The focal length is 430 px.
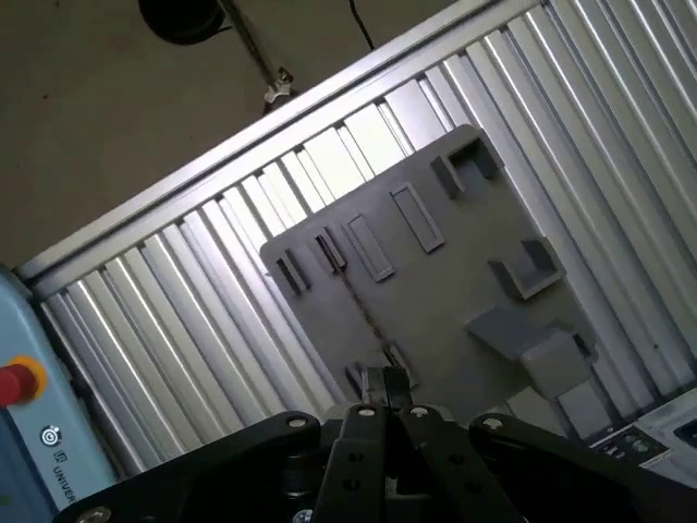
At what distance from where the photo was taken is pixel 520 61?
1.172ft

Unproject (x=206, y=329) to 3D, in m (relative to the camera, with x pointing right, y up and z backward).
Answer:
(-0.122, -0.054, -0.369)

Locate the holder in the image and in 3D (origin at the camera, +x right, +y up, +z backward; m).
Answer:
(436, 283), at (0.072, -0.015, -0.356)

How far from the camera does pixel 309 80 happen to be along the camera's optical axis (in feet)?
3.717

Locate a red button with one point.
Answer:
[20, 384]

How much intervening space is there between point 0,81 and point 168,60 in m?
0.460

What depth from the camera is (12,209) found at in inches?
45.26

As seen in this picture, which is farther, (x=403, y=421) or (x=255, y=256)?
(x=255, y=256)

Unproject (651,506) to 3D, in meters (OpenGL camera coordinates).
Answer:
(0.054, -0.043, -0.077)

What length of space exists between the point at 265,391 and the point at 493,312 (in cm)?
20.3

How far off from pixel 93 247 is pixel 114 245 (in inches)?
0.80

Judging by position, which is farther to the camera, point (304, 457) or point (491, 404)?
point (491, 404)

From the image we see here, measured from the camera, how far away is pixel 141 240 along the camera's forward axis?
0.367m

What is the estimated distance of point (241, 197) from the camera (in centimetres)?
36.3

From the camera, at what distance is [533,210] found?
1.180 ft

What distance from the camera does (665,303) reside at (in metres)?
0.360

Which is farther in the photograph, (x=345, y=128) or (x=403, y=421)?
(x=345, y=128)

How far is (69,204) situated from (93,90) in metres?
0.308

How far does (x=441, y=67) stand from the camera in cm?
35.9
